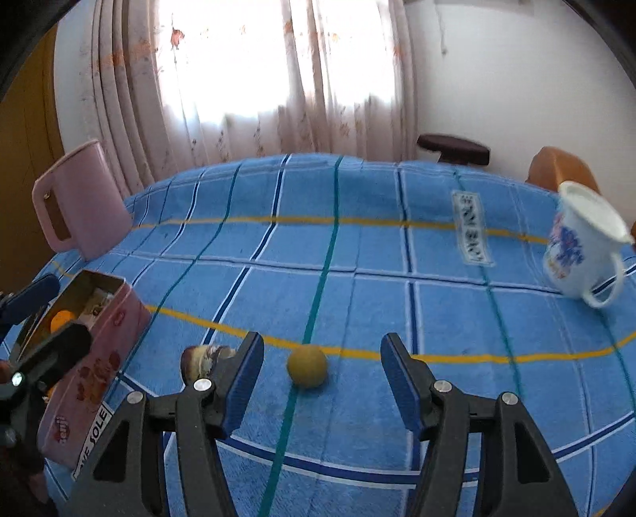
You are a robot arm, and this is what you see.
* **measured depth of the spot at column 275, row 183:** 30.2 cm
* **depth reading for the spot at column 415, row 346:** 15.1 cm
* **Euclidean distance the spot at column 143, row 140 to the spot at column 263, row 296:** 101.9 cm
* **depth order the spot at column 263, row 296 vs the spot at column 445, row 105 - farther:** the spot at column 445, row 105
* **excess range of the spot at column 431, row 157 relative to the spot at column 443, row 249:** 164.6 cm
* **camera depth of the spot at column 143, row 140:** 69.7 cm
